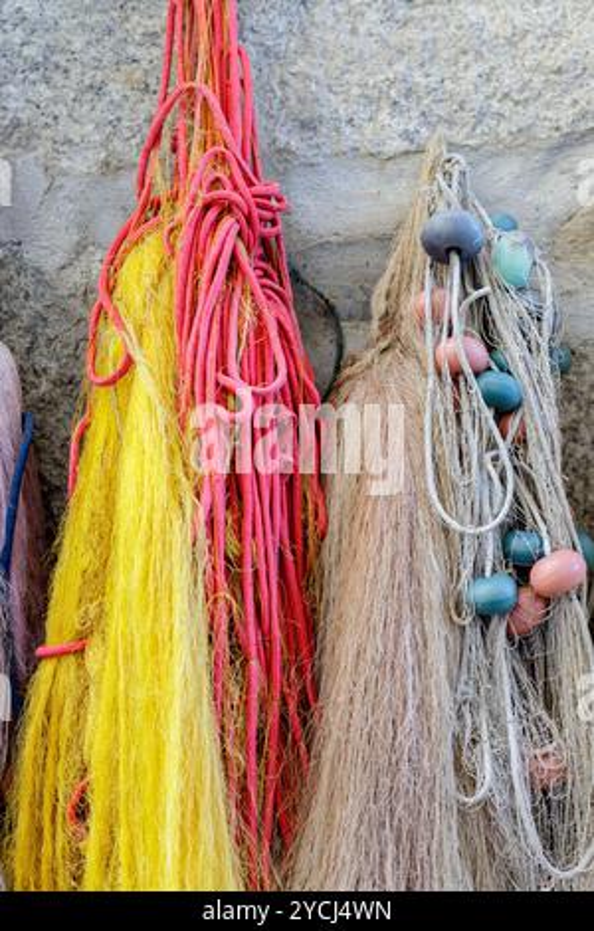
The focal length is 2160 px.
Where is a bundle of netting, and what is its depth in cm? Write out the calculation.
Pixel: (385, 624)
Edges: (379, 886), (438, 143)
Size in pixels = sqrt((438 - 379)^2 + (886 - 143)^2) = 745 px
Actual size: about 83.3 cm
Distance = focal length * actual size / size in pixels = 2160 * 83.3 / 745 = 241.5 cm
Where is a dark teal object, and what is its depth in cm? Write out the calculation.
Pixel: (452, 236)
Edges: (422, 238), (484, 234)
Size in pixels = sqrt((484 - 422)^2 + (238 - 234)^2) = 62 px
Actual size: about 7.3 cm
Distance = focal length * actual size / size in pixels = 2160 * 7.3 / 62 = 254.3 cm
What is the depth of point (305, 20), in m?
2.839
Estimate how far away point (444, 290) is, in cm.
260.9
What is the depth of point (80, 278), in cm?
282.5
